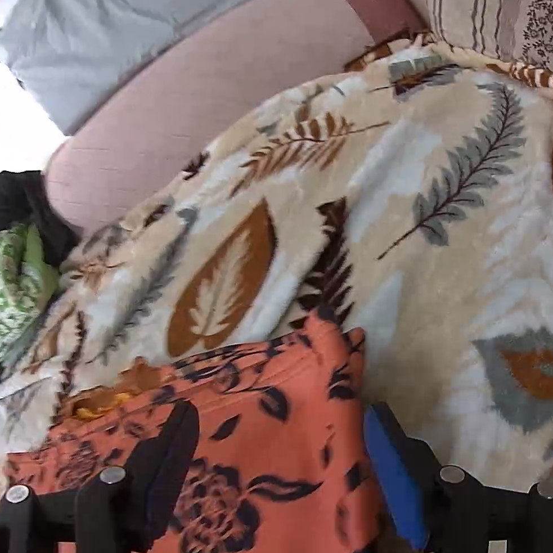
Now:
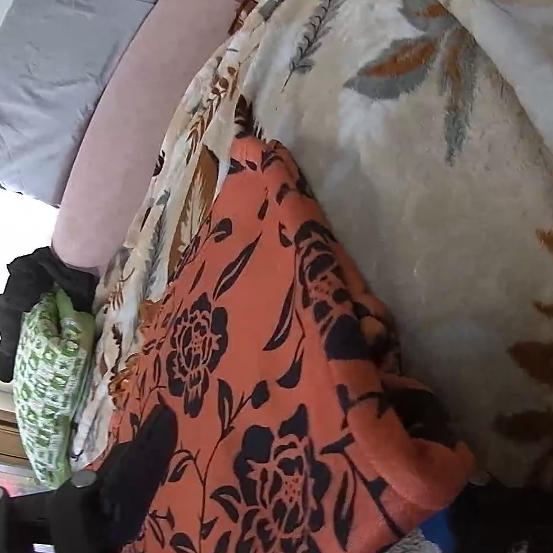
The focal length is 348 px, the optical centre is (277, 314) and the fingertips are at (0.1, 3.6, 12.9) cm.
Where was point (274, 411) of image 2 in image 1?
out of view
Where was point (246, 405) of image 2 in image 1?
out of view
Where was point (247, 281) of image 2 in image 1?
[292, 516]
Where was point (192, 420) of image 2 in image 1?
out of view
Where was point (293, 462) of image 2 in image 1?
out of view
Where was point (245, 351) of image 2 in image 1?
out of view
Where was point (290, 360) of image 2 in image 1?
out of view
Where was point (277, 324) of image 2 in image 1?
out of view
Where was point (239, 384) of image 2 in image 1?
out of view
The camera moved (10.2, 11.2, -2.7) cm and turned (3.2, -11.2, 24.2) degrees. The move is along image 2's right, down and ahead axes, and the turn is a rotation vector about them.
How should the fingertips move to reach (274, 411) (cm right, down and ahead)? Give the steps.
In image 1: out of view, so can't triangulate
Depth: about 12.9 cm
Right of the camera = (x - centre x) * depth / focal length = (274 - 277) * 12.9 / 348 = -0.1 cm
Down from the camera = (y - centre y) * depth / focal length = (411 - 314) * 12.9 / 348 = 3.6 cm
Offset = (right, down, depth) - fingertips = (-0.1, 3.6, 12.9) - (0.1, 3.6, 12.9) = (-0.2, 0.0, 0.0) cm
If I closed now, would that point be between the fingertips? yes
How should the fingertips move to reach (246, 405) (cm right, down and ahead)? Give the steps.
In image 1: out of view, so can't triangulate
Depth: about 14.8 cm
Right of the camera: about -1.4 cm
Down from the camera: about 4.0 cm
Offset = (right, down, depth) - fingertips = (-1.4, 4.0, 14.8) - (0.1, 3.6, 12.9) = (-1.5, 0.4, 1.9) cm
If I closed now, would that point be between the fingertips? no
